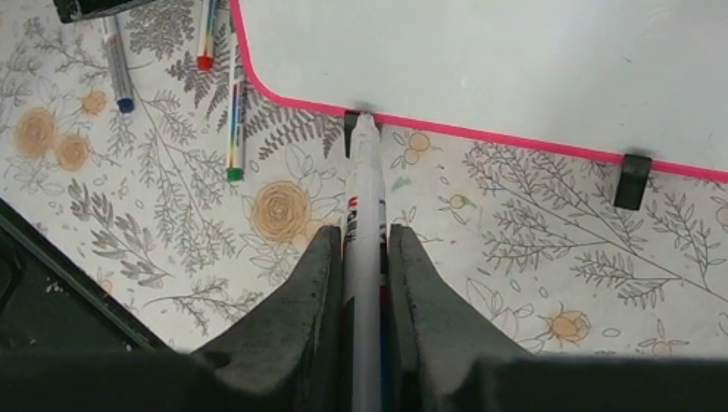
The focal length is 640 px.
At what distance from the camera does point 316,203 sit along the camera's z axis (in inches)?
15.72

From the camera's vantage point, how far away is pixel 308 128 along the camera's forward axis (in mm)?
407

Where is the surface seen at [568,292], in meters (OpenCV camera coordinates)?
(0.111, 0.046, 0.348)

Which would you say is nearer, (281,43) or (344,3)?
(344,3)

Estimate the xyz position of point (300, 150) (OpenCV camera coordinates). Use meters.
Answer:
(-0.040, -0.036, 0.407)

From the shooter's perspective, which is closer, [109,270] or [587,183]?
[587,183]

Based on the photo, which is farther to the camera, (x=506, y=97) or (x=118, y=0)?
(x=506, y=97)

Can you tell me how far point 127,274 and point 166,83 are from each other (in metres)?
0.135

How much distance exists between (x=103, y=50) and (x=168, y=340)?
0.715 ft

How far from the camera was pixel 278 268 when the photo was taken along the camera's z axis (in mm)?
402

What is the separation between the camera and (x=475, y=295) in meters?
0.363

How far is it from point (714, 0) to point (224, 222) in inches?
11.90

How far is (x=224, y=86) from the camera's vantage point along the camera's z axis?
1.410ft

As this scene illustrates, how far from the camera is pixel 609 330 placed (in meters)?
0.340

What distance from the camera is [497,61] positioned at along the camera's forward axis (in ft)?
1.032

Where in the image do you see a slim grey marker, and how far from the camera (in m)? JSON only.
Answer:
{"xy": [366, 177], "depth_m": 0.151}

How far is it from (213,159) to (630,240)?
262 mm

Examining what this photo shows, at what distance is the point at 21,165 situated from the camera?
0.477 m
